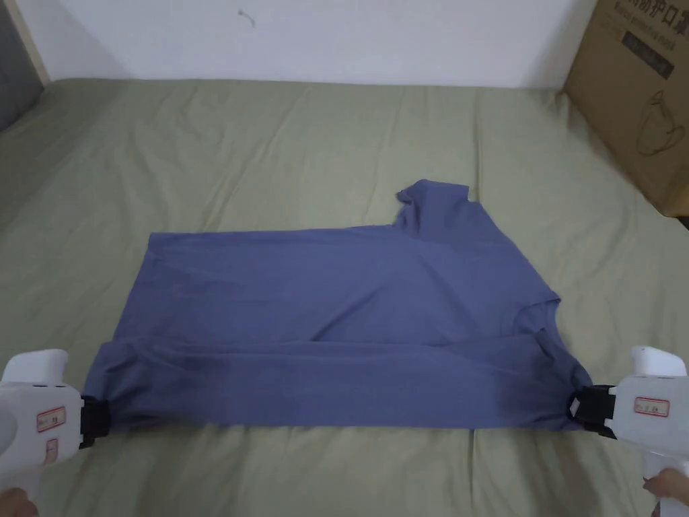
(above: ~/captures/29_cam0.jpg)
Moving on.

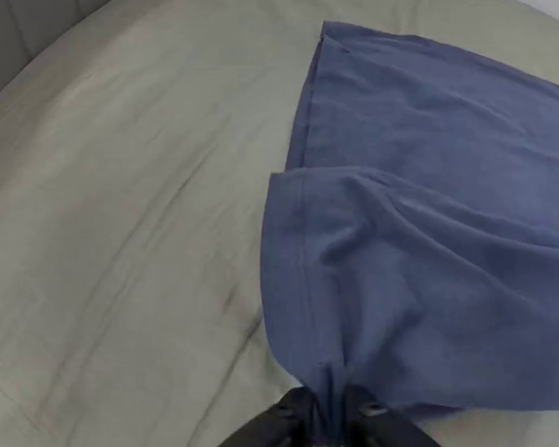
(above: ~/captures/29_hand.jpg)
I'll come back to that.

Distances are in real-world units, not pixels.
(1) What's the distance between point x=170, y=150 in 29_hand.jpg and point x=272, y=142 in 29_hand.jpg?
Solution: about 71 mm
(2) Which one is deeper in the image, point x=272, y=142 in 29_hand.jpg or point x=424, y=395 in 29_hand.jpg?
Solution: point x=272, y=142 in 29_hand.jpg
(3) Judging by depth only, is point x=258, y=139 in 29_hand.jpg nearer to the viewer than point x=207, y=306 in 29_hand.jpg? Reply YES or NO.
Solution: NO
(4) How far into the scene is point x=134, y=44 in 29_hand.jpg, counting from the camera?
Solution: about 327 mm
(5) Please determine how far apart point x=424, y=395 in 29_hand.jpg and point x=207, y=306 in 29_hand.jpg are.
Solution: about 111 mm
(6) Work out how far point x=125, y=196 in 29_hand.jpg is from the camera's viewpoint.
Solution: about 191 mm
